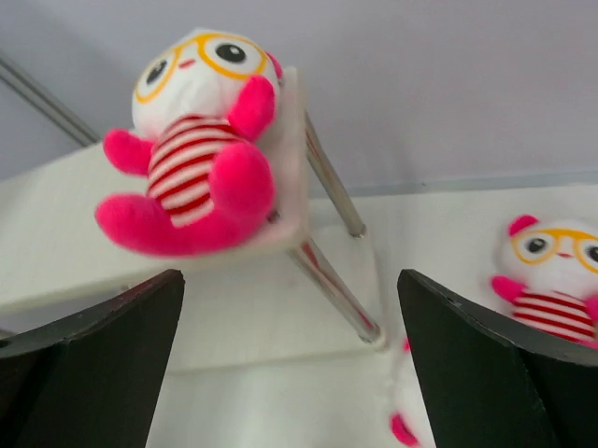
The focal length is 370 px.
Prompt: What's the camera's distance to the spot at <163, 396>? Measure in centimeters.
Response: 62.1 cm.

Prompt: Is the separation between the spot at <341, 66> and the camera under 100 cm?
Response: Yes.

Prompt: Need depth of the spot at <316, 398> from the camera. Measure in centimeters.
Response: 52.1 cm.

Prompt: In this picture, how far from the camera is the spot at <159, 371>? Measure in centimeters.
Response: 12.3 cm.

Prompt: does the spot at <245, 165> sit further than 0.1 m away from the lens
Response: Yes.

